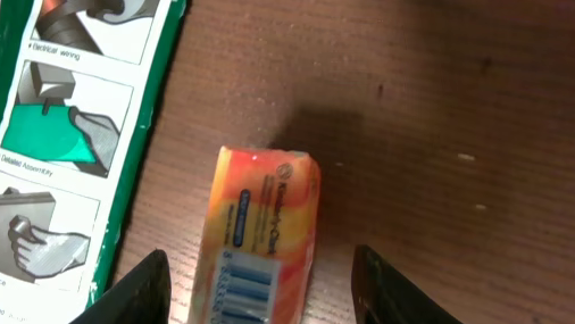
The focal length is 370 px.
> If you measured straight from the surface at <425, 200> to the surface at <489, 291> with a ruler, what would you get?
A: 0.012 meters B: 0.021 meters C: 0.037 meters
C: 0.037 meters
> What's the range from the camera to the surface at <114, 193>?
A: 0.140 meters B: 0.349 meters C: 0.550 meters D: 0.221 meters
A: 0.140 meters
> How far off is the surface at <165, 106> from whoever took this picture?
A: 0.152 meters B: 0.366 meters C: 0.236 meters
A: 0.152 meters
